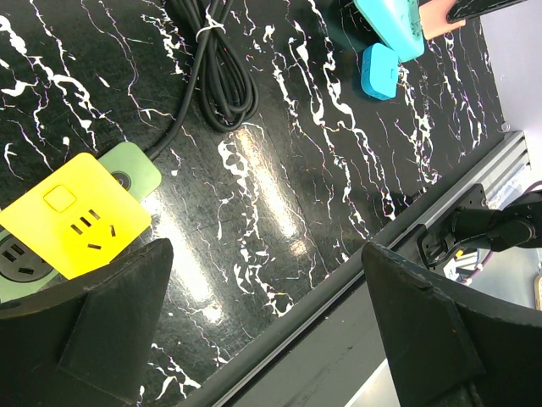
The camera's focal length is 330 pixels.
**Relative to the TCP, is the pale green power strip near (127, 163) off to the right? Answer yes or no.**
no

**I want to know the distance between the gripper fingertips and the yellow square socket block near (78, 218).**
Estimated at 12.0 cm.

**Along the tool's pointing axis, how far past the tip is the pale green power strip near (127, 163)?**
About 11.3 cm.

